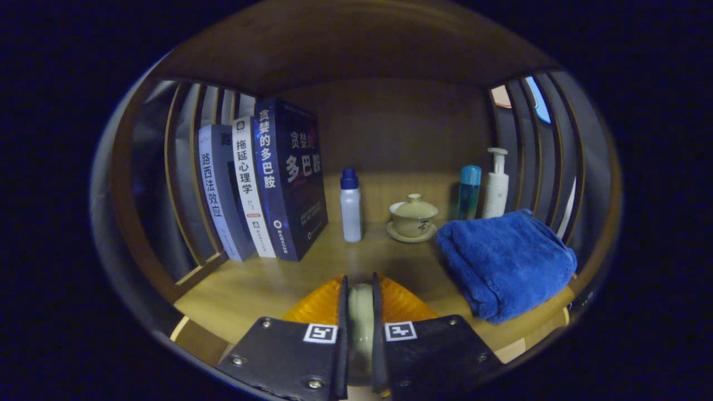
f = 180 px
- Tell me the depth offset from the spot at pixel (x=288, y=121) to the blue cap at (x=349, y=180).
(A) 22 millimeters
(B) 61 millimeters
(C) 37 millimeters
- B
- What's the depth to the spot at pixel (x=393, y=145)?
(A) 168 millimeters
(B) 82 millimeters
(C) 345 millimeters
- C
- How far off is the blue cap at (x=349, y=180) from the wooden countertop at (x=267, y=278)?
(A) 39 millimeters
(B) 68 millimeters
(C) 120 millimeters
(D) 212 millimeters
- D
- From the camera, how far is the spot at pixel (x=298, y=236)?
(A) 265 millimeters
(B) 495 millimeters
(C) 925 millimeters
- A
